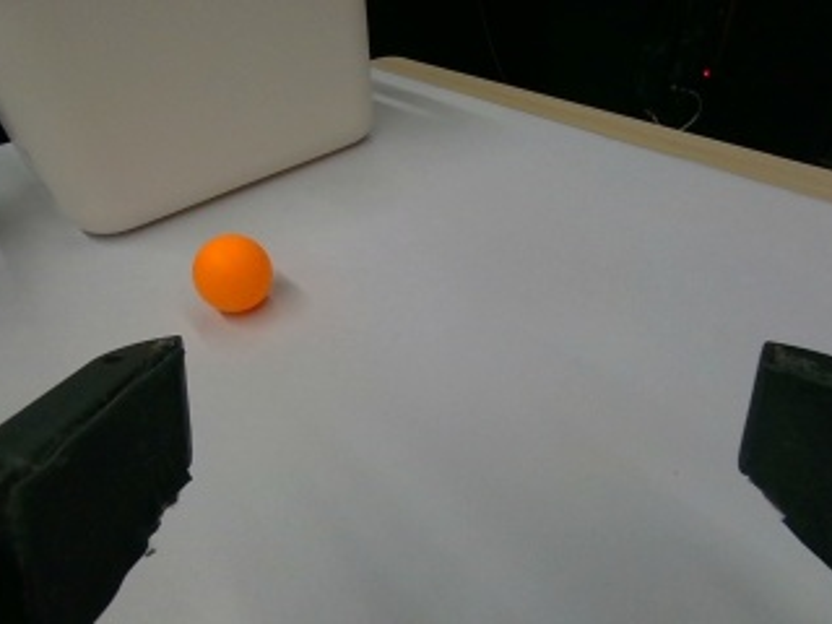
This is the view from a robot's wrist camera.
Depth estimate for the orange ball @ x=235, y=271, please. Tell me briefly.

In this image, the depth of the orange ball @ x=235, y=271 is roughly 28.0 centimetres.

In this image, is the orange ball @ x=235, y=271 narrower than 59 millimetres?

yes

